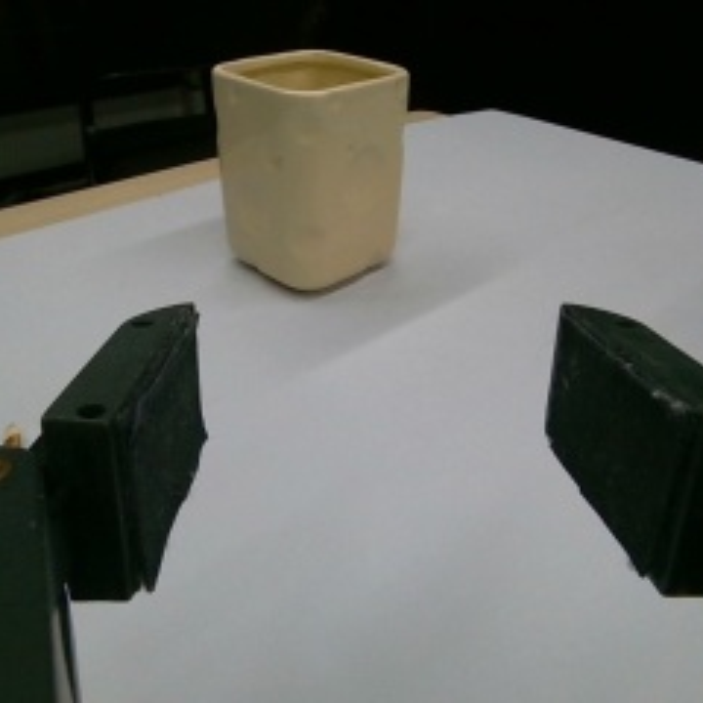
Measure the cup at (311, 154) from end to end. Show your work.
Actual size ≈ 13.9 cm
Edges: (311, 51), (311, 288)
Apparent size = 288 - 51 = 237 px
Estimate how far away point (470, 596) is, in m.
0.204
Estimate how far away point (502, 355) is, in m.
0.313
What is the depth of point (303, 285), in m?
0.348
